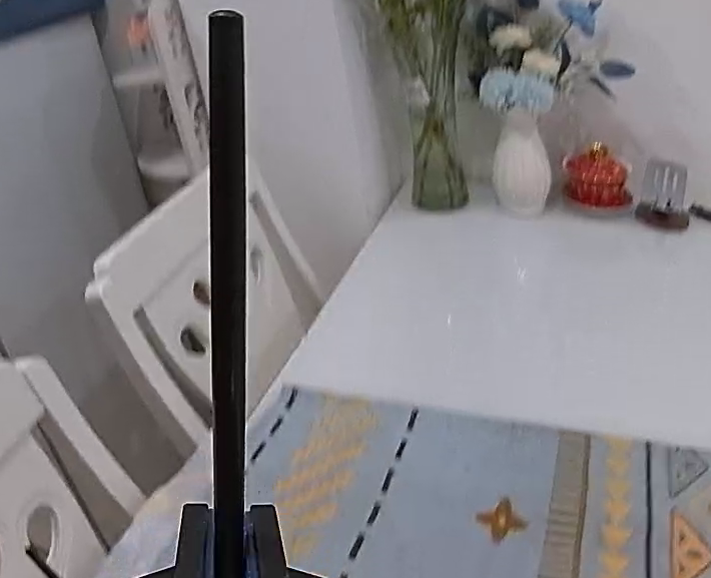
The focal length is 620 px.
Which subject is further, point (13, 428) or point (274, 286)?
point (274, 286)

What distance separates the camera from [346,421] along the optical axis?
588 mm

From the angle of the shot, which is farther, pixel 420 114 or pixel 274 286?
pixel 420 114

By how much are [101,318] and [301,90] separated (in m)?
0.483

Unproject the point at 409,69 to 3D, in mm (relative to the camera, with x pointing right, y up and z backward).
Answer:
(93, 335, -908)

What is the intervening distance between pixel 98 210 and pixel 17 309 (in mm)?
269

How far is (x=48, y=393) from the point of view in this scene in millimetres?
473

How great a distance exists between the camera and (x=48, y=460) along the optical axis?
46.9cm

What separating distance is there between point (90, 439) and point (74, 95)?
0.804 meters

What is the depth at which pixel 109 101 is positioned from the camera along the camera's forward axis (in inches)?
44.96

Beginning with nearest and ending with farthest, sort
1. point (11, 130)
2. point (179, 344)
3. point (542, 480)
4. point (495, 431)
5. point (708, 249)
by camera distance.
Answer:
point (542, 480), point (495, 431), point (179, 344), point (708, 249), point (11, 130)

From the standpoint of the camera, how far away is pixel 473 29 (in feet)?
2.923

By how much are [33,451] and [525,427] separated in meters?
0.445

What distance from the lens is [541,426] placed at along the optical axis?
56.0 cm

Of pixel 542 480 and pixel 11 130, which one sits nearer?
pixel 542 480

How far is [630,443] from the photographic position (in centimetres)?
52.9

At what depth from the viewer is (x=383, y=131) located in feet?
3.199

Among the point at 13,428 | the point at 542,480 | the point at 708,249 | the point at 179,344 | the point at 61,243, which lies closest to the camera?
the point at 13,428

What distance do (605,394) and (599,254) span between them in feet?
1.001

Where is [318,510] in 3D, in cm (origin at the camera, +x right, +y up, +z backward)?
(-2.6, -18.2, -48.9)

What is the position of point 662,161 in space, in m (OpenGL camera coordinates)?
(0.496, 0.210, -0.886)

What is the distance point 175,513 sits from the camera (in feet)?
1.595

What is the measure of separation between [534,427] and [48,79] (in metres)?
0.978
